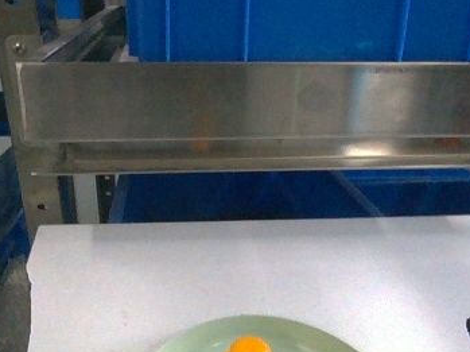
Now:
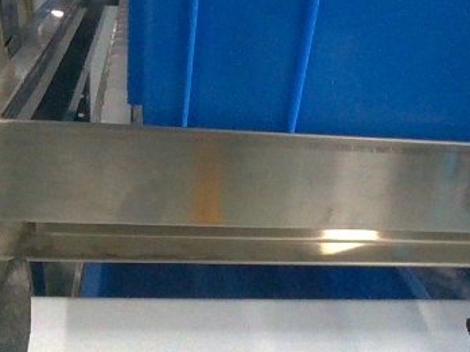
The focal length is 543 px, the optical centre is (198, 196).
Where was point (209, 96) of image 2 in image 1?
[184, 39]
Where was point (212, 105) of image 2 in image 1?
[186, 49]
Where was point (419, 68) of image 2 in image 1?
[332, 8]
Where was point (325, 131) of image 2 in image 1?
[271, 61]
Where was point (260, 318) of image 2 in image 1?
[246, 231]
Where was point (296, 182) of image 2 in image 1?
[254, 100]
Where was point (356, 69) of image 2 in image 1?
[286, 12]
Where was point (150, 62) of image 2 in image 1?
[141, 18]
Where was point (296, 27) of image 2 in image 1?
out of view
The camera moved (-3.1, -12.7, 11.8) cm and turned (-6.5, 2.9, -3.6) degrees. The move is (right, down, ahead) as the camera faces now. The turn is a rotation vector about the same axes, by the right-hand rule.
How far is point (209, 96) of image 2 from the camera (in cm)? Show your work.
In image 1: (184, 39)
Lens distortion: small
Without the rotation = (184, 39) rotated by (6.5, -2.9, 3.6) degrees = (168, -32)
Parallax in y = -32 − 96 = -128 px
Pixels from centre = -32 − 196 = -228 px
Depth = (focal length × move down − pixels from centre × move ahead) / parallax = (543 × (-12.7) − (-228) × 11.8) / (-128) = (-6896.1 − (-2690.4)) / (-128) = -4205.7 / (-128) = 32.9 cm
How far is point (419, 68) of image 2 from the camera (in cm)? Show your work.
In image 1: (332, 8)
Lens distortion: small
Without the rotation = (332, 8) rotated by (6.5, -2.9, 3.6) degrees = (323, -53)
Parallax in y = -53 − 68 = -121 px
Pixels from centre = -53 − 196 = -249 px
Depth = (focal length × move down − pixels from centre × move ahead) / parallax = (543 × (-12.7) − (-249) × 11.8) / (-121) = (-6896.1 − (-2938.2)) / (-121) = -3957.9 / (-121) = 32.7 cm
